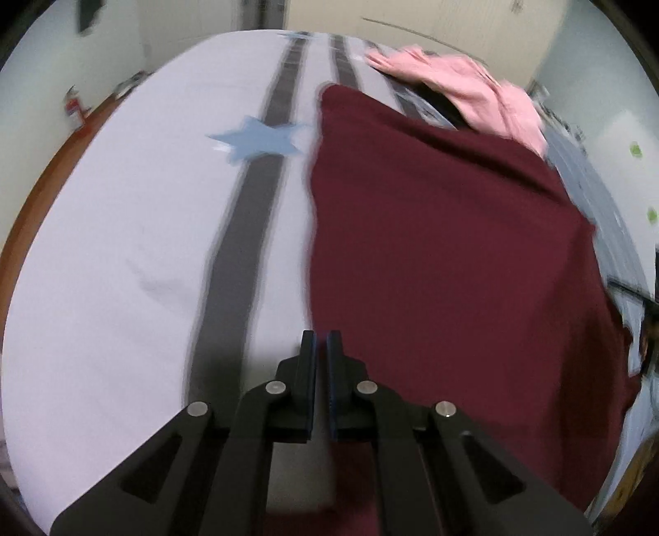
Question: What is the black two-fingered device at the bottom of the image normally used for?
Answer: It is normally used for grasping and holding objects.

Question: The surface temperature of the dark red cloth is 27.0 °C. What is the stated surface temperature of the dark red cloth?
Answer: 27.0 °C

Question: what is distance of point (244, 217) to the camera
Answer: 8.1 in

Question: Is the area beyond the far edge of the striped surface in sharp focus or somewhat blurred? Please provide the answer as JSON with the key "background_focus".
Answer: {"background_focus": "somewhat blurred"}

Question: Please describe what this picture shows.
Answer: A robotic gripper is positioned above a bed-like surface with a striped, star-patterned covering, on which a dark red cloth item and a crumpled pink cloth item are lying.

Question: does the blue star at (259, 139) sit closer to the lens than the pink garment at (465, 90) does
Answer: yes

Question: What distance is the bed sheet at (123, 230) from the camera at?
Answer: 7.3 in

